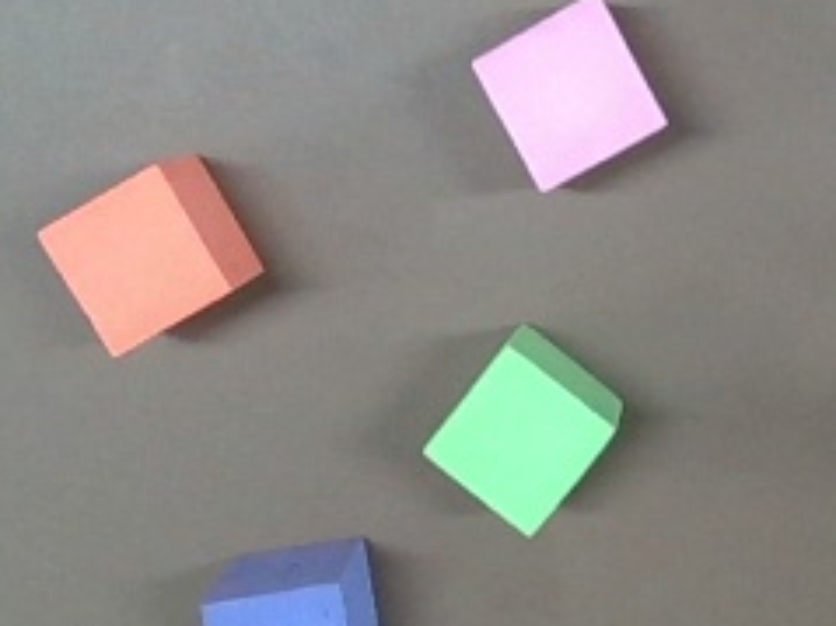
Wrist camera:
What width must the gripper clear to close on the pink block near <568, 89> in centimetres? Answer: ~5.9 centimeters.
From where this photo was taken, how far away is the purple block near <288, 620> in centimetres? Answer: ~58.7 centimeters.
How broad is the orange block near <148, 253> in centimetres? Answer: ~7.5 centimeters.
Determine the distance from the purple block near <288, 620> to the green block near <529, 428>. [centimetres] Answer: ~13.6 centimeters.
